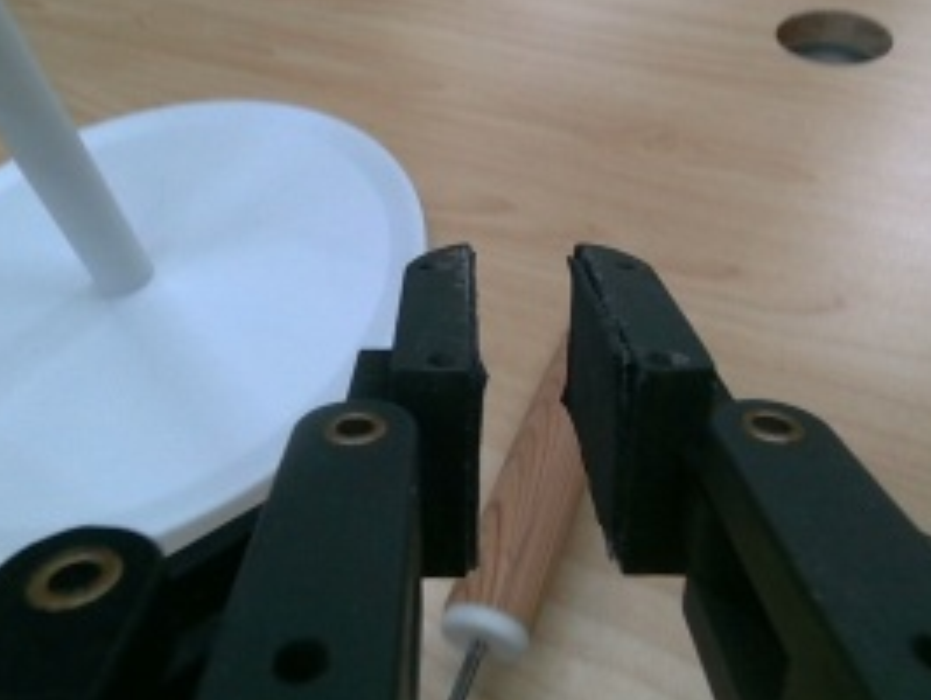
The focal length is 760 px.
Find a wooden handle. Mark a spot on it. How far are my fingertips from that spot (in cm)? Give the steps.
Where the fingertips would meet: at (537, 331), depth ≈ 11.2 cm
Wooden handle: at (537, 488), depth ≈ 17.7 cm
Forward = object depth - fingertip depth = 17.7 - 11.2 = 6.5 cm
Right of the fingertips ≈ 0.5 cm
Down from the fingertips ≈ 4.0 cm
Distance = √(forward² + right² + down²) = √(6.5² + 0.5² + 4.0²) = 7.6 cm
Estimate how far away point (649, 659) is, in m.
0.172
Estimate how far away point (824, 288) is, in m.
0.243
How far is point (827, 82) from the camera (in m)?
0.321
